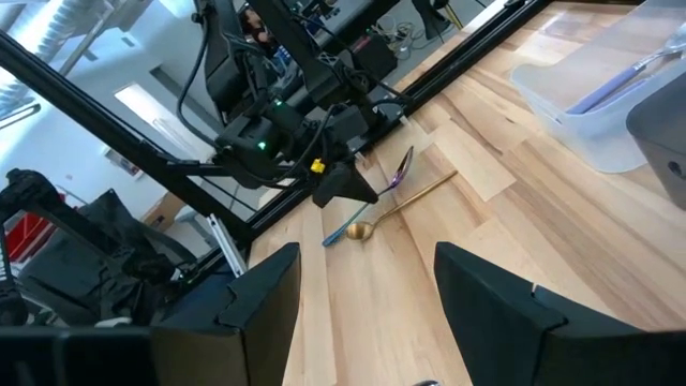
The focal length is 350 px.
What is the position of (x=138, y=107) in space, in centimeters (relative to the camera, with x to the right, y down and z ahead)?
(-275.1, -119.8, 472.2)

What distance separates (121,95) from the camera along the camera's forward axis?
15.301ft

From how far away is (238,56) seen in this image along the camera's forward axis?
413 millimetres

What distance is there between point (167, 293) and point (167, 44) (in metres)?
5.03

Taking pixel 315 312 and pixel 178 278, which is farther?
pixel 178 278

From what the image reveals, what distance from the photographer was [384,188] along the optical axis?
55.3cm

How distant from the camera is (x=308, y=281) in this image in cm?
52.4

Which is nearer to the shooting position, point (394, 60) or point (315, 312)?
point (315, 312)

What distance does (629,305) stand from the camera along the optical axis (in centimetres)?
24.3

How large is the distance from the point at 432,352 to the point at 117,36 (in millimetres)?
5719

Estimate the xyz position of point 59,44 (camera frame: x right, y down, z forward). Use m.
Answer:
(-3.245, -1.747, 3.983)

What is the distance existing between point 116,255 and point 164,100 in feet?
15.87

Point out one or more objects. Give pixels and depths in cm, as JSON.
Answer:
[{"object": "gold spoon", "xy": [399, 207], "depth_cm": 49.5}]

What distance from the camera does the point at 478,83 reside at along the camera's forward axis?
57.5cm

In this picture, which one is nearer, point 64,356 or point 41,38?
point 64,356

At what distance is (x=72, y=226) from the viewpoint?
2.180ft

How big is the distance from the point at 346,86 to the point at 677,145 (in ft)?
1.49

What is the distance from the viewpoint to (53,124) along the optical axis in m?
3.97
